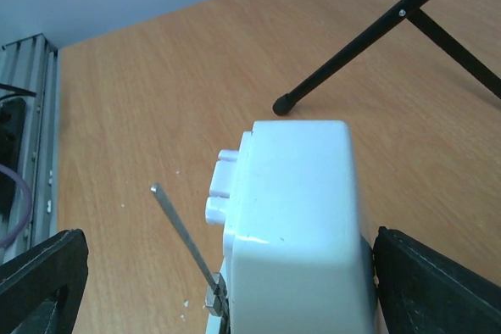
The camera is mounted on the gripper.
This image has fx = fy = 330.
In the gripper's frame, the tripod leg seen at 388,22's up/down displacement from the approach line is four centimetres up.
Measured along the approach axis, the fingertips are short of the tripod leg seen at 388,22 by nineteen centimetres.
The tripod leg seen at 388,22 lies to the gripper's right.
